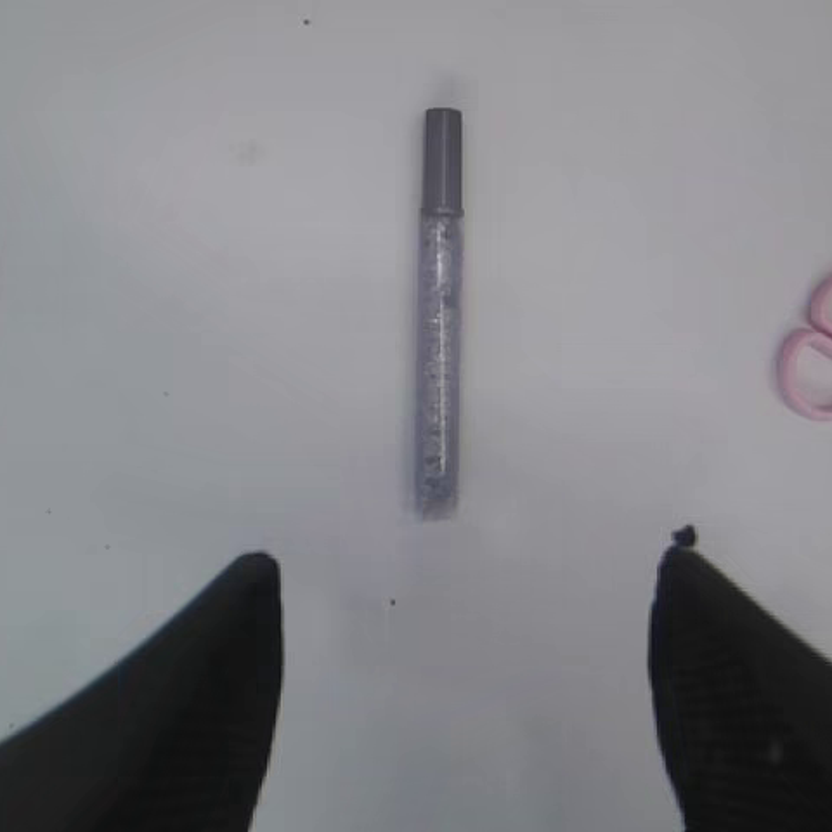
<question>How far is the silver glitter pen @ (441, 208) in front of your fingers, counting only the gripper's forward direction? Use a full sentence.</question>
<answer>The axial distance from the jaws to the silver glitter pen @ (441, 208) is 16.5 centimetres.</answer>
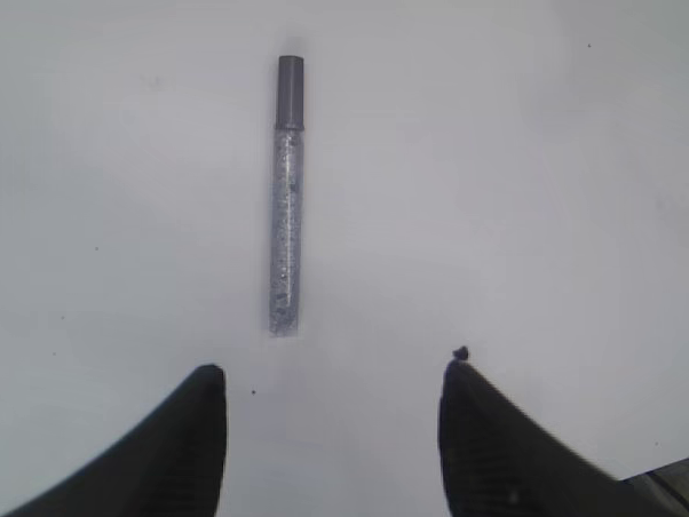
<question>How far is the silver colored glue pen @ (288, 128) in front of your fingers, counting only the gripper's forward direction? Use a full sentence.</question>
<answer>The axial distance from the jaws to the silver colored glue pen @ (288, 128) is 16.0 centimetres.</answer>
